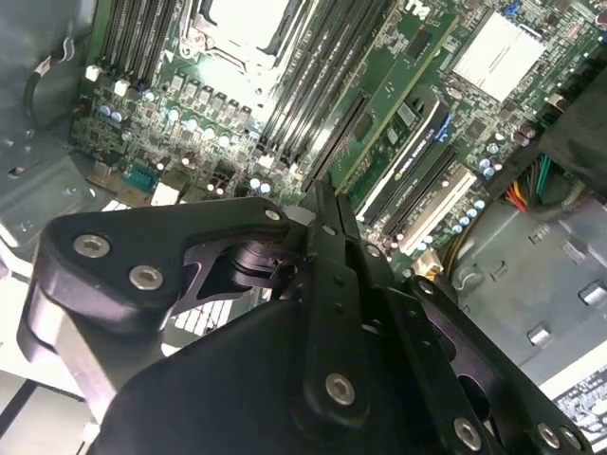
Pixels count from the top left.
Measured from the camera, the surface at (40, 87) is 23.6 cm away.
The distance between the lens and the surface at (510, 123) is 27.7 cm.
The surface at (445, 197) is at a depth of 29.6 cm.
